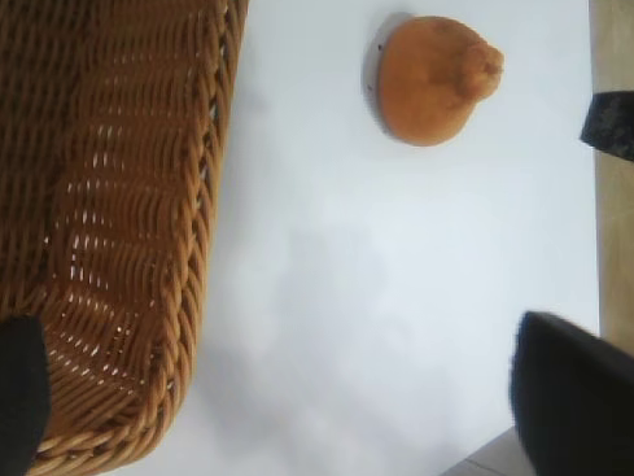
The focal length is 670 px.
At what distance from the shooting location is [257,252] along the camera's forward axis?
38.4 centimetres

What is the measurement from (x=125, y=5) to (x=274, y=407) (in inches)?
9.48

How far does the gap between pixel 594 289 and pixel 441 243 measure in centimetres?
25.4

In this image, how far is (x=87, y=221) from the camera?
27.4 centimetres

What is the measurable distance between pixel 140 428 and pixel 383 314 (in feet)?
0.85

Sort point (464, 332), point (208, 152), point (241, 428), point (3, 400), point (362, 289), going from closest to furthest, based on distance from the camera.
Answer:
1. point (3, 400)
2. point (208, 152)
3. point (241, 428)
4. point (362, 289)
5. point (464, 332)

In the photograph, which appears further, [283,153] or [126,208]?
[283,153]

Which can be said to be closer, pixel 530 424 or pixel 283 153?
pixel 530 424

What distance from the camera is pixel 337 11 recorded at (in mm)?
413

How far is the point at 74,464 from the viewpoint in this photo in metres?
0.21

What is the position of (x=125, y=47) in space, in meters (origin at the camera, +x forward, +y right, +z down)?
(0.271, -0.079, -0.078)

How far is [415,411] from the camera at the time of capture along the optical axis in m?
0.50

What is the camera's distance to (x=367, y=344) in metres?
0.46

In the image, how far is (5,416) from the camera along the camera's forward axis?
10.5 centimetres

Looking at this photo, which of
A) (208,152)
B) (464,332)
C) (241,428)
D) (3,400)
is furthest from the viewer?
(464,332)

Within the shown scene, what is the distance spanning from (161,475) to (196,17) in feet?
0.77

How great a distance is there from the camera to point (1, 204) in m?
0.27

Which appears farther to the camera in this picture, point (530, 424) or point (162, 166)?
point (162, 166)

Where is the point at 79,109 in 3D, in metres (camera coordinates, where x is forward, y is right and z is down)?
(0.281, -0.101, -0.055)

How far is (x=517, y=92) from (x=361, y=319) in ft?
0.82

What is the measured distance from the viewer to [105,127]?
27.2 cm

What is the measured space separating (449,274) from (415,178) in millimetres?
84

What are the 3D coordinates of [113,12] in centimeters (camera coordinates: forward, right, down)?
(27.9, -8.6, -9.6)
